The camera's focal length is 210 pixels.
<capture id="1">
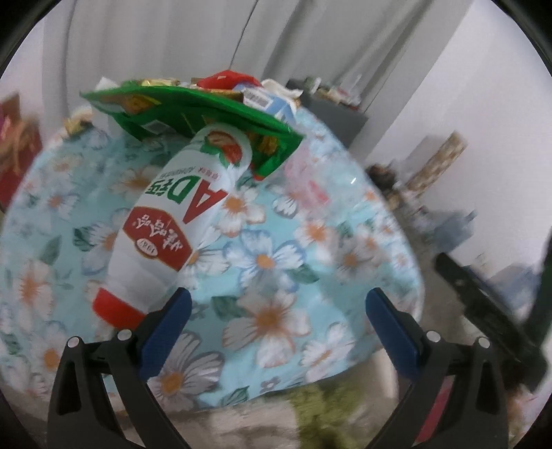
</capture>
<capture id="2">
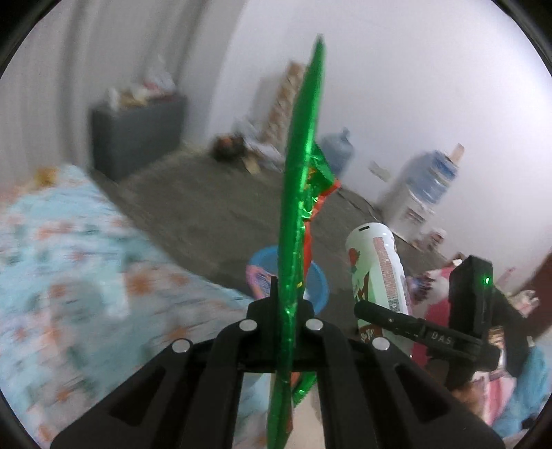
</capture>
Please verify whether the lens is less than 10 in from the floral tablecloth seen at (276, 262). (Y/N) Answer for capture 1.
Y
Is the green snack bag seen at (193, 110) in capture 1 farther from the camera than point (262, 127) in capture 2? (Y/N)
N
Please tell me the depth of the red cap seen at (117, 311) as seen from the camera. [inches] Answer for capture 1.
4.0
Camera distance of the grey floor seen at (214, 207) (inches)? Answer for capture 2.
40.8
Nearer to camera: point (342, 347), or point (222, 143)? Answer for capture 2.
point (342, 347)
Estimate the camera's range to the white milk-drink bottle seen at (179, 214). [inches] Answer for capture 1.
5.1
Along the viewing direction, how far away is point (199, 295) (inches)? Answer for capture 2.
9.0
